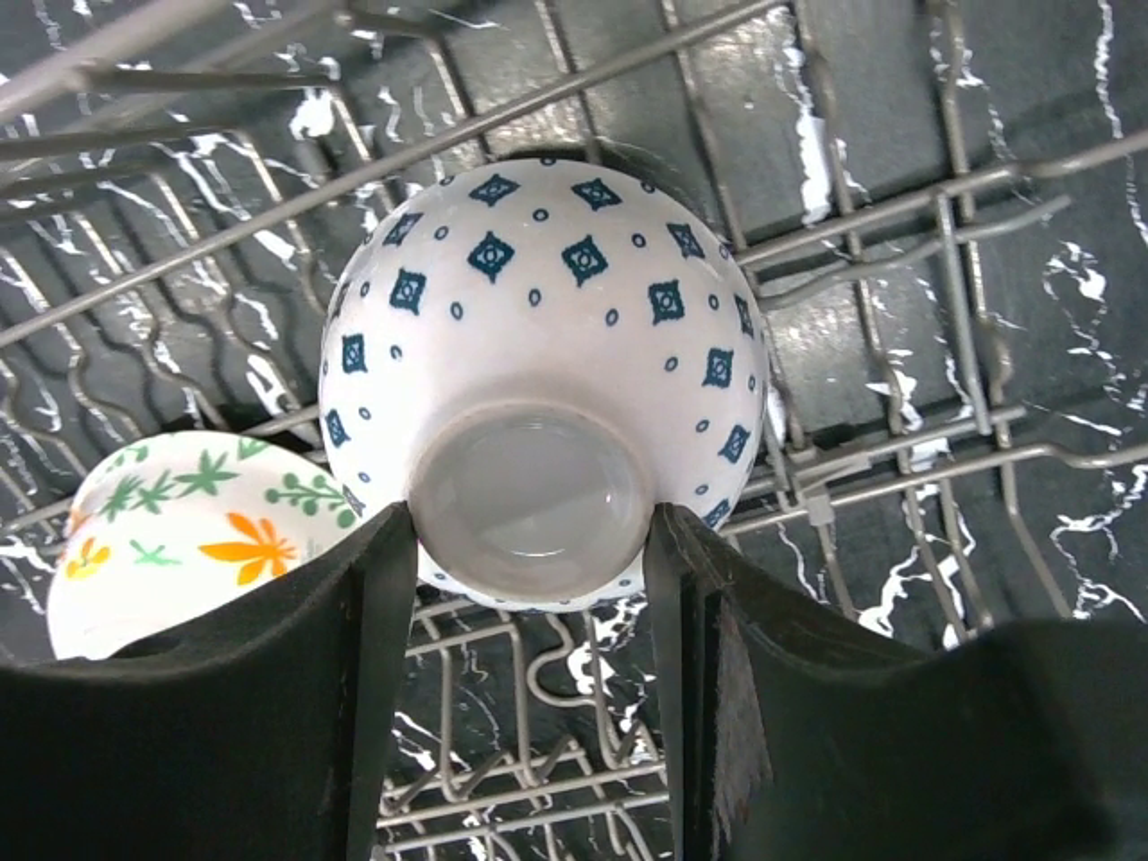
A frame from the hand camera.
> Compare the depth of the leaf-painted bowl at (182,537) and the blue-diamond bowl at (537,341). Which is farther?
the leaf-painted bowl
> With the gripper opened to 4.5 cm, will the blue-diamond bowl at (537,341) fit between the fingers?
no
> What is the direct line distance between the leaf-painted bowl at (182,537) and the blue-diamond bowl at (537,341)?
13.2 cm
